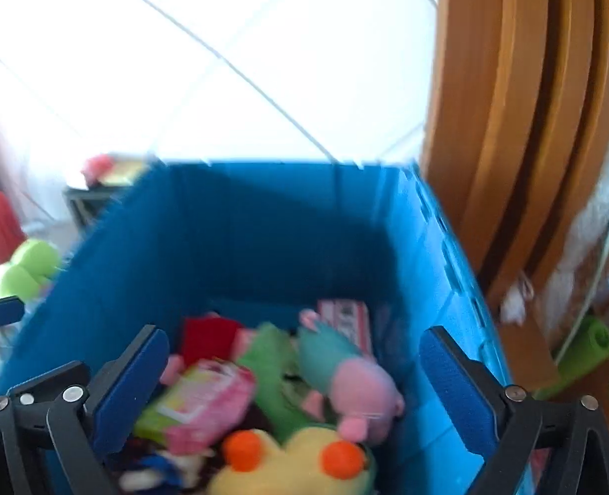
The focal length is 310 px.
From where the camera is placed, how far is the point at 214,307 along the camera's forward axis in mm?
584

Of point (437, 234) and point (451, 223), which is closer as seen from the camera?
point (437, 234)

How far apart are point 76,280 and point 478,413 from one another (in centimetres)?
33.7

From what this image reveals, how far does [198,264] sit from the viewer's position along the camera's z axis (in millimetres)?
542

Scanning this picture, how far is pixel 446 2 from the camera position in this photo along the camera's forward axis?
35.9 cm

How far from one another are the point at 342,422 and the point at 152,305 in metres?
0.295

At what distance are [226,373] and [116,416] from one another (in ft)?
1.026

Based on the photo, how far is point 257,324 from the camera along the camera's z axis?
558mm

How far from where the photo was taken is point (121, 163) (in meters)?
0.693

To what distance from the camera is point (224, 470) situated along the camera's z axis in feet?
0.772

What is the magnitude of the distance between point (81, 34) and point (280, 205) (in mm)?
693

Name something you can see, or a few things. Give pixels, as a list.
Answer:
- green rolled mat [584,347]

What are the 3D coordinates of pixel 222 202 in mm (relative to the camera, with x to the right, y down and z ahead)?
(-130, -72, 471)

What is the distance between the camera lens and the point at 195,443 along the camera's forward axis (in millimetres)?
256

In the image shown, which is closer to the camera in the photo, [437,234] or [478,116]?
[437,234]

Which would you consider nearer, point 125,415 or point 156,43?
point 125,415

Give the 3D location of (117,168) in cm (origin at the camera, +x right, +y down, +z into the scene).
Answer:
(-48.9, -20.3, 67.5)

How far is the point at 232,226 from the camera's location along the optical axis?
497 millimetres
